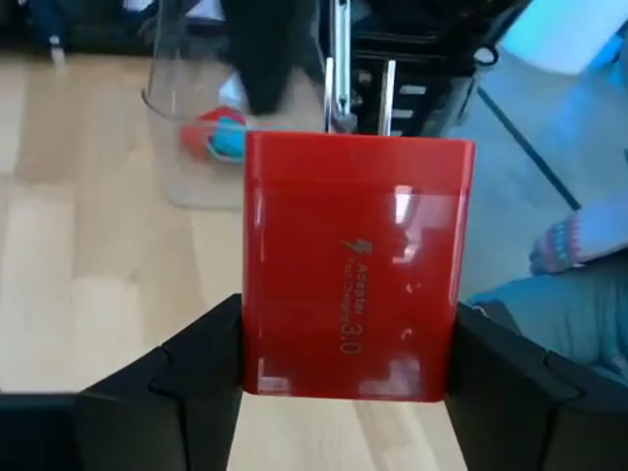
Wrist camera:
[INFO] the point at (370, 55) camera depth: 59.8 centimetres.
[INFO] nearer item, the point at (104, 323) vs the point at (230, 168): The point at (104, 323).
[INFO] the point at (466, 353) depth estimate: 8.5 centimetres.
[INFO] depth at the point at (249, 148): 8.4 centimetres.
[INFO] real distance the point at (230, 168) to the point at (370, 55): 29.8 centimetres.
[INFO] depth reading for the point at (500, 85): 254.1 centimetres.
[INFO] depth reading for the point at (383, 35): 63.6 centimetres.
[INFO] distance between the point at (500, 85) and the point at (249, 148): 283.3 centimetres.
